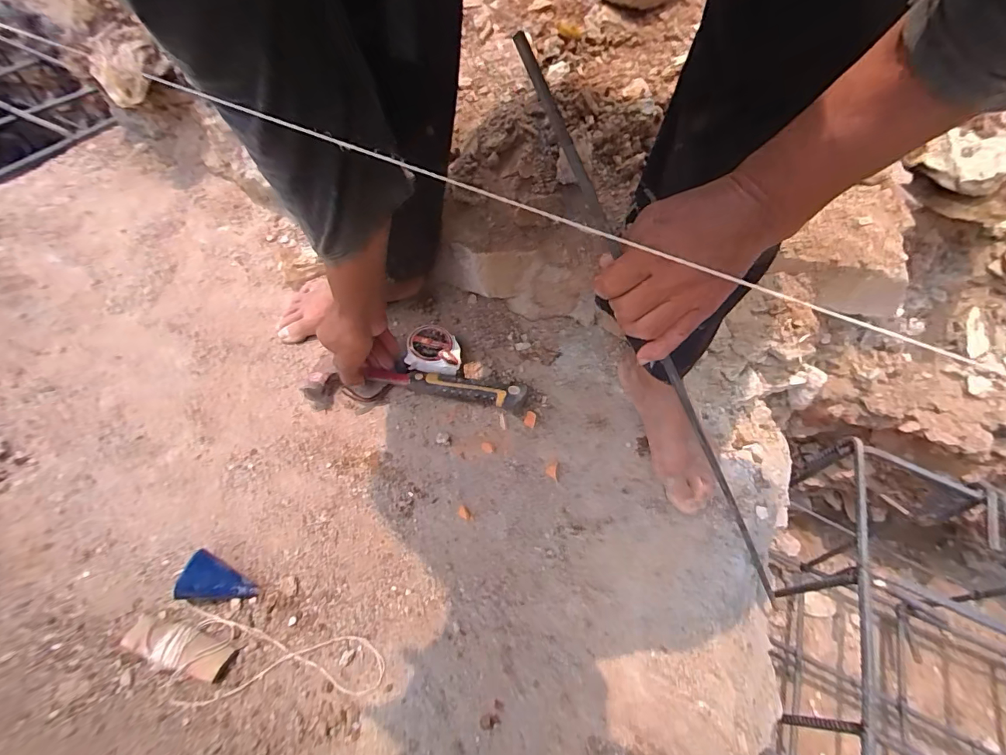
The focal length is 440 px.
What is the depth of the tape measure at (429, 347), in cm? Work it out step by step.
Edge pixels: (404, 358), (461, 358)
Real size ≈ 8.1 cm
Apparent size = 461 - 404 = 57 px
Depth = focal length * real size / apparent size = 440 * 8.1 / 57 = 62.5 cm
